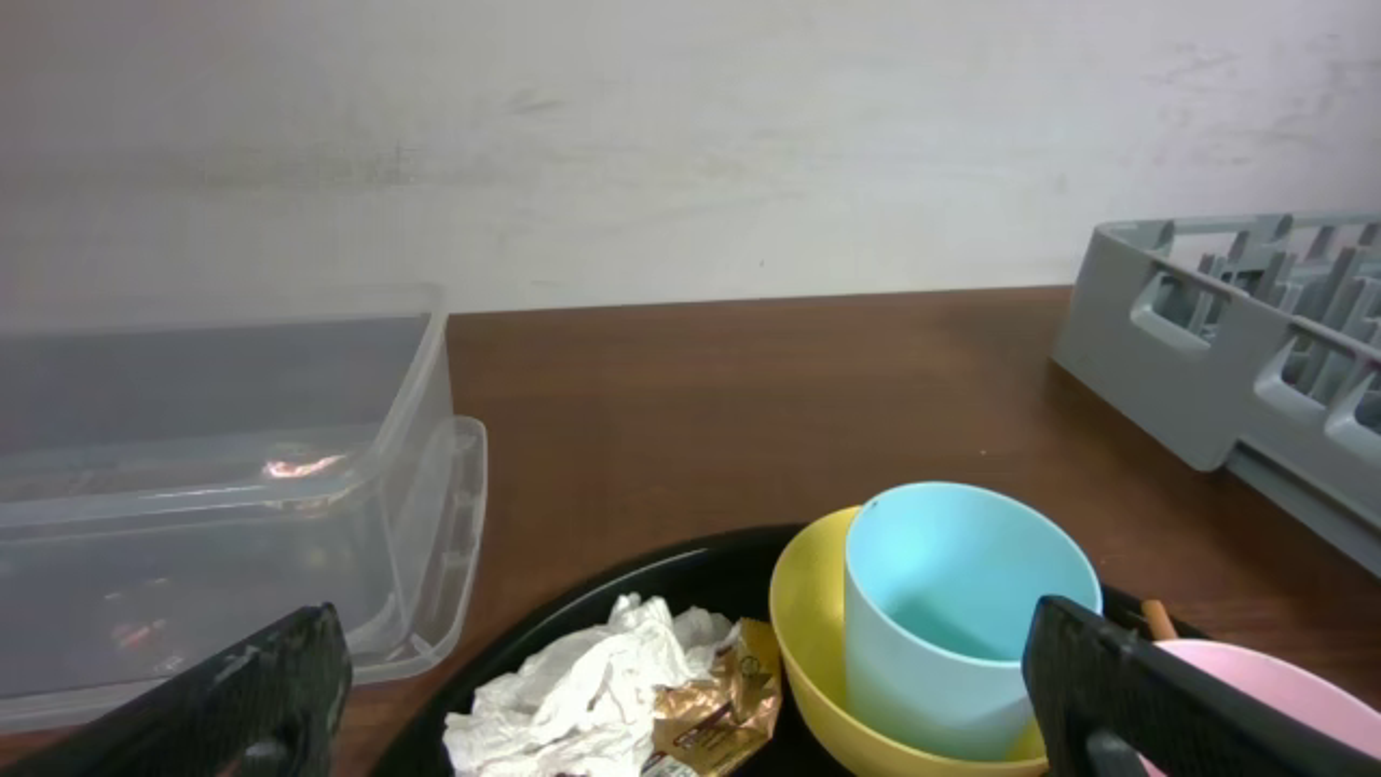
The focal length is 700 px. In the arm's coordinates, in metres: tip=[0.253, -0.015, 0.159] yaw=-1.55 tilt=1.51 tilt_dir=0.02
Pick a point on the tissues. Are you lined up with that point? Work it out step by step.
Tissues: pixel (616, 689)
Where the gripper would land if it went straight down: below the picture
Gap right in the picture ≈ -0.025 m
Gap up in the picture ≈ 0.093 m
Picture right, in the arm's axes = (cos(yaw), sin(yaw)) = (cos(-1.55), sin(-1.55)) = (0.021, -1.000)
Picture up, in the arm's axes = (-sin(yaw), cos(yaw)) = (1.000, 0.021)
Move = gap right * picture right + gap up * picture up = -0.025 * (0.021, -1.000) + 0.093 * (1.000, 0.021) = (0.092, 0.027) m
New position = tip + move = (0.253, -0.015) + (0.092, 0.027) = (0.345, 0.012) m
Distance to move = sqrt(0.092^2 + 0.027^2) = 0.096 m
Lined up (within 0.02 m)? 0.096 >= 0.02, so no
